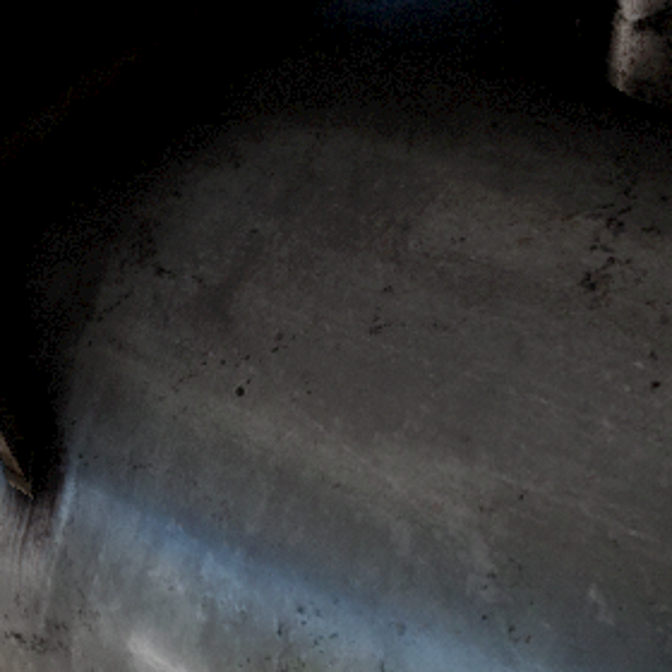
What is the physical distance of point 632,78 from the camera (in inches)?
67.0

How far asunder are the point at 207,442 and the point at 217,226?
51 centimetres

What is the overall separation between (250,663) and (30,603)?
675 mm

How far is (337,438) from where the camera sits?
1633 mm

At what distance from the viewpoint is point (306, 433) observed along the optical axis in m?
1.66

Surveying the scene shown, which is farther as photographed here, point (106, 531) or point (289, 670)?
point (106, 531)

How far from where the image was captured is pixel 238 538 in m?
1.70

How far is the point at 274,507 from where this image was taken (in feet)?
5.46

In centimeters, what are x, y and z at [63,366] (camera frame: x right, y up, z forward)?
(-70, -8, 191)

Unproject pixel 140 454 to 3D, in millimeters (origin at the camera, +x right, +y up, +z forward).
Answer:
(-462, -267, 1794)

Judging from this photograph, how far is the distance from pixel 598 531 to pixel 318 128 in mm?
1034

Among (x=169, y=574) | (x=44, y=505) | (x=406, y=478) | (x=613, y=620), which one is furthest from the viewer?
(x=44, y=505)

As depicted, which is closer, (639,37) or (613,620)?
(613,620)

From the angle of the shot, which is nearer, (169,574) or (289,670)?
(289,670)

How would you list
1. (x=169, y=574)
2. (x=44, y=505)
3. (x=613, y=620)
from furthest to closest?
(x=44, y=505) → (x=169, y=574) → (x=613, y=620)

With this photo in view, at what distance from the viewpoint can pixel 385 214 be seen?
1718 mm

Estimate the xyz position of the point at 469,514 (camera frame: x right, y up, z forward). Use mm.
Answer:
(218, -304, 1533)

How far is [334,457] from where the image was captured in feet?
5.35

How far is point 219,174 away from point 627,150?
897 millimetres

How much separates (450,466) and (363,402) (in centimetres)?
20

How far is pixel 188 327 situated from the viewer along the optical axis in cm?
179

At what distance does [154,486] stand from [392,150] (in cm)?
94

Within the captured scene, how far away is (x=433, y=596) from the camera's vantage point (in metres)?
1.54
